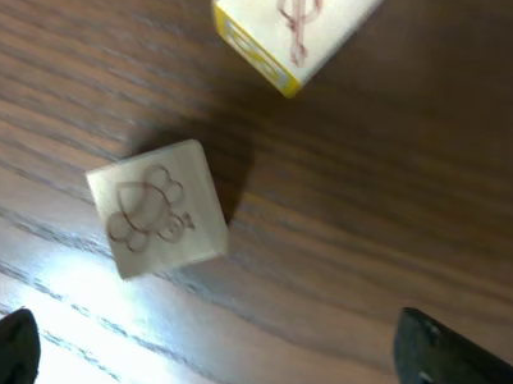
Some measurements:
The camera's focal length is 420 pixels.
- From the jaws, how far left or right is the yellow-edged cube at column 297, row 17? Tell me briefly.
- Roughly 21 millimetres right.
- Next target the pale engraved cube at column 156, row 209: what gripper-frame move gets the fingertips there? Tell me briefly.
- Move 14 millimetres left, 23 millimetres up and 24 millimetres forward.
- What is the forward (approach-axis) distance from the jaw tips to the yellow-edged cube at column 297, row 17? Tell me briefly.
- 37 millimetres or so.
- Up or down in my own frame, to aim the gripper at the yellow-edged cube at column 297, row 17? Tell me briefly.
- It's up in the gripper's frame.
